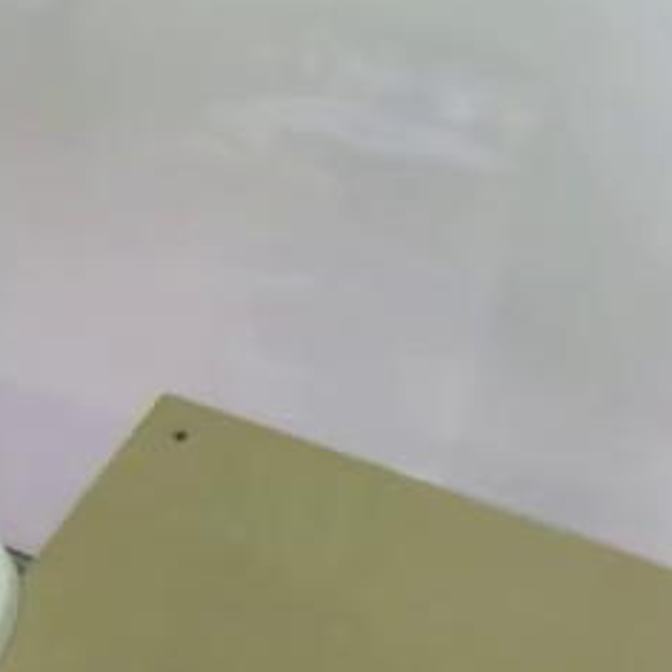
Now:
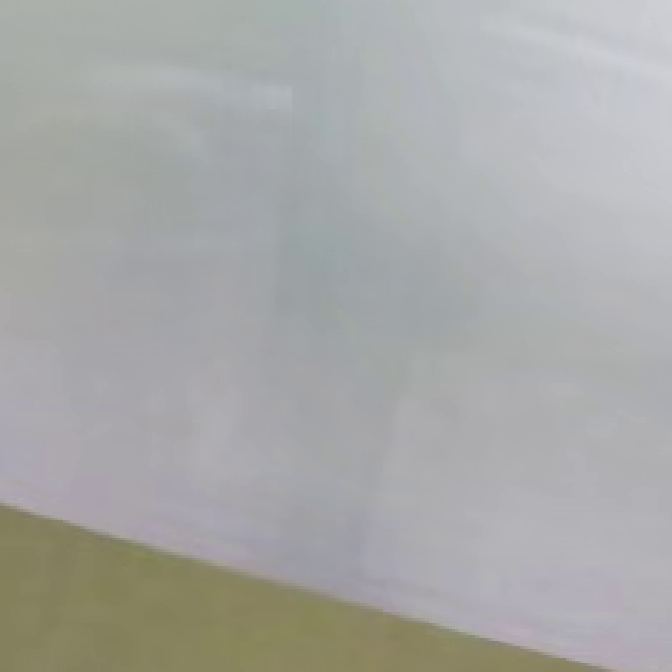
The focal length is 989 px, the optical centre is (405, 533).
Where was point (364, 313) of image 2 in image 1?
[607, 292]
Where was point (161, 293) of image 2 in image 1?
[420, 259]
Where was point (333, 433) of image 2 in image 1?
[560, 403]
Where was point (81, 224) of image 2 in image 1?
[354, 189]
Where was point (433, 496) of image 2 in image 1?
[643, 470]
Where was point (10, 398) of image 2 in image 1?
[250, 350]
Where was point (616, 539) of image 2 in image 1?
out of view
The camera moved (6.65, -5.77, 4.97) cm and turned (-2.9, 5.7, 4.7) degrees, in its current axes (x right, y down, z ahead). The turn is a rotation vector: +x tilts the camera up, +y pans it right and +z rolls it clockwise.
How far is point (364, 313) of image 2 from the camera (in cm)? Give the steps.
In image 1: (607, 292)
Lens distortion: too large to triangulate
Estimated depth ≈ 47.8 cm
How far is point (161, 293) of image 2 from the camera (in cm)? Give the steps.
In image 1: (420, 259)
Lens distortion: too large to triangulate
Estimated depth ≈ 49.1 cm
